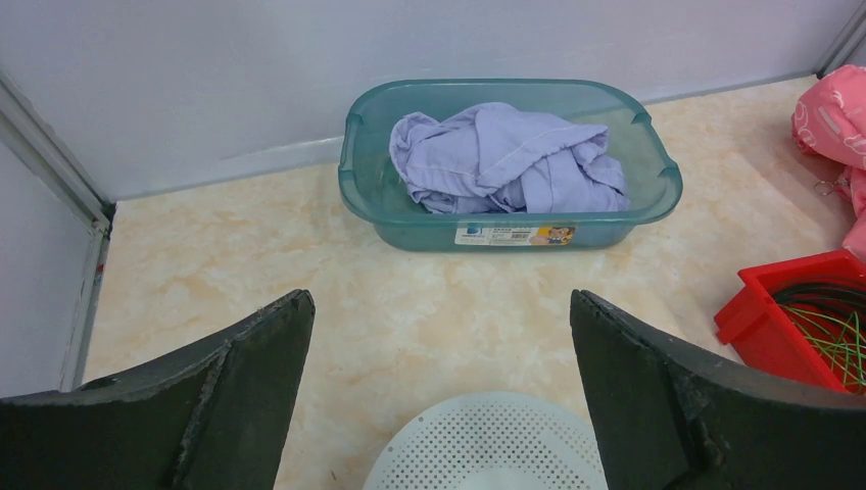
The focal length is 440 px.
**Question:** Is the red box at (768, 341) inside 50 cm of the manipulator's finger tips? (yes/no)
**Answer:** yes

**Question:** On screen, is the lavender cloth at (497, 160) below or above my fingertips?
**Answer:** above

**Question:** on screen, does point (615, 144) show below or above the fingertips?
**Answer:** above

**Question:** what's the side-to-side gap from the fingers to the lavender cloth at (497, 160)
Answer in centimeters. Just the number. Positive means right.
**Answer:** 6.2

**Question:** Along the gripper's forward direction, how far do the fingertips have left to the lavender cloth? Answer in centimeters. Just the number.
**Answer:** 30.1

